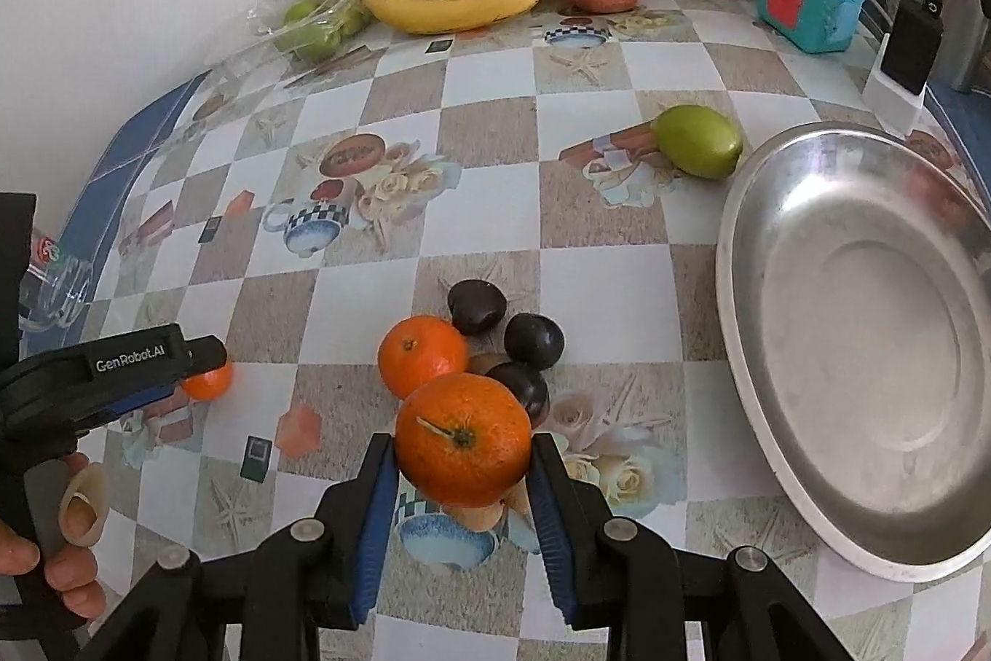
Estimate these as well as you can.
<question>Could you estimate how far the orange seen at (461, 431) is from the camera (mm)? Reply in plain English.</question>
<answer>The distance between the lens and the orange seen at (461, 431) is 106 mm.</answer>
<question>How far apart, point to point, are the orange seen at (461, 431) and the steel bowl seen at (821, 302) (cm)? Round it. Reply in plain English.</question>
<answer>Taking depth into account, the orange seen at (461, 431) and the steel bowl seen at (821, 302) are 19 cm apart.</answer>
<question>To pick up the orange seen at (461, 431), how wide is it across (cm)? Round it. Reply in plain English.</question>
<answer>To grasp the orange seen at (461, 431), the gripper must open about 3 cm.</answer>
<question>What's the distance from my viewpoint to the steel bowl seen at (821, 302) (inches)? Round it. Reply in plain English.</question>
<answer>The distance between the lens and the steel bowl seen at (821, 302) is 6 in.</answer>
